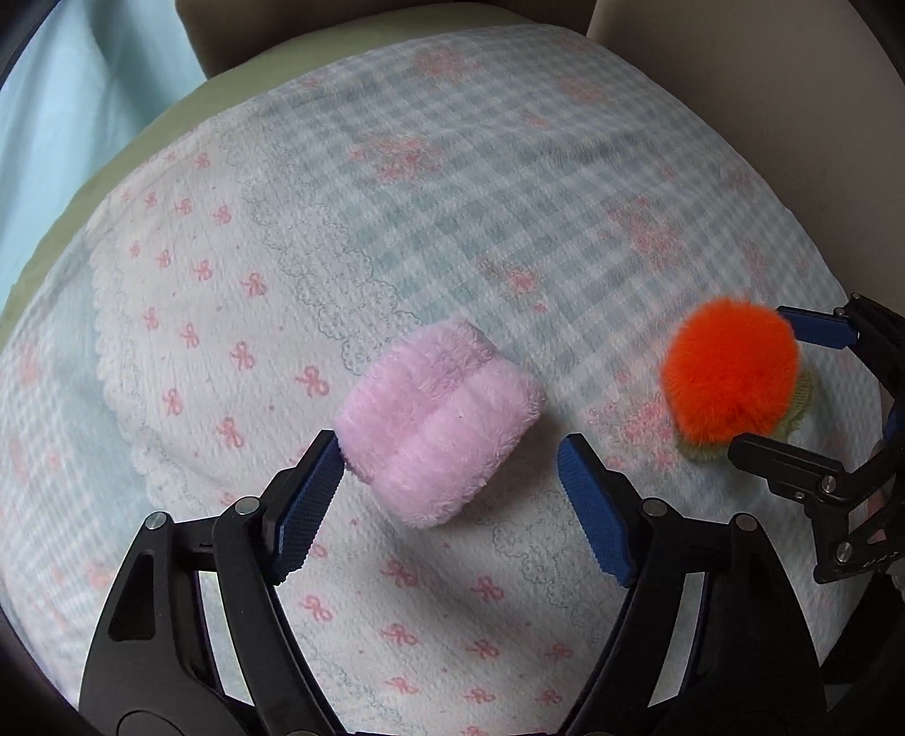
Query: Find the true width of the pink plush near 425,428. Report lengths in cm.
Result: 4.9 centimetres
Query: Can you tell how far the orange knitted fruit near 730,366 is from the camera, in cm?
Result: 10.9 centimetres
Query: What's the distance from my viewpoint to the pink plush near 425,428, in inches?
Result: 3.8 inches
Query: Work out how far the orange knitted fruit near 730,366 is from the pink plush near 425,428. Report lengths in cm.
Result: 12.3 centimetres
